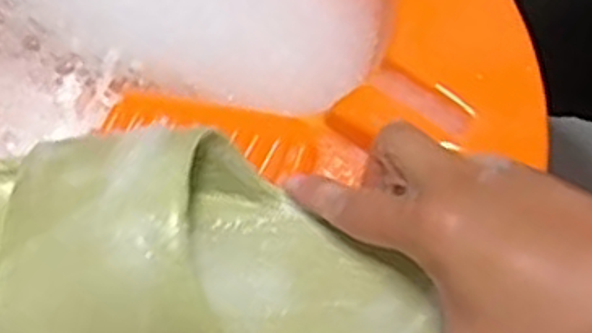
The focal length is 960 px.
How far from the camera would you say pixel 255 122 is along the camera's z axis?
47.0 centimetres

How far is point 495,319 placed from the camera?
0.347 metres

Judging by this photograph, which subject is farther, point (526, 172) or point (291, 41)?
point (291, 41)

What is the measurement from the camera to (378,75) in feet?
1.464

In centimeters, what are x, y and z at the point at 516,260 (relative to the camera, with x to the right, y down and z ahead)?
(8.0, 3.4, 34.8)

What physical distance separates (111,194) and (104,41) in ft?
0.544

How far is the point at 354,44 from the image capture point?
0.474 meters

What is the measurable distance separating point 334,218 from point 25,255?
0.404 feet

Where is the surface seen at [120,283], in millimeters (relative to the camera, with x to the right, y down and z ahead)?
(-65, 43, 356)

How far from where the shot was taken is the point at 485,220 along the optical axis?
35.5 cm

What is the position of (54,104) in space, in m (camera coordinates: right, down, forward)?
(-0.124, -0.031, 0.497)

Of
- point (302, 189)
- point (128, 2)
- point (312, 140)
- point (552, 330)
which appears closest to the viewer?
point (552, 330)

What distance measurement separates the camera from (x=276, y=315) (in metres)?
0.398

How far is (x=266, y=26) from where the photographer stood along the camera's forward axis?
49.0cm

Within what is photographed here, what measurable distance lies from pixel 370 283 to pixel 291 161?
0.248 feet

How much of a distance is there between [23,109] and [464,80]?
225mm

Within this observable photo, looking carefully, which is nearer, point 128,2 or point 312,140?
point 312,140

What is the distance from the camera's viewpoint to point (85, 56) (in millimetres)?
505

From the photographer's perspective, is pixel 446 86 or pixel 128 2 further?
pixel 128 2

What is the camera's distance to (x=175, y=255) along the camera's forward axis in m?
0.353

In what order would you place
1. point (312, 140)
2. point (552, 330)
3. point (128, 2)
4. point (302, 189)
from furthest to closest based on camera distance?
point (128, 2), point (312, 140), point (302, 189), point (552, 330)

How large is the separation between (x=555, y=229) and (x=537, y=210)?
1.1 cm

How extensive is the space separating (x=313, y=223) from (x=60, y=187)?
10.7cm
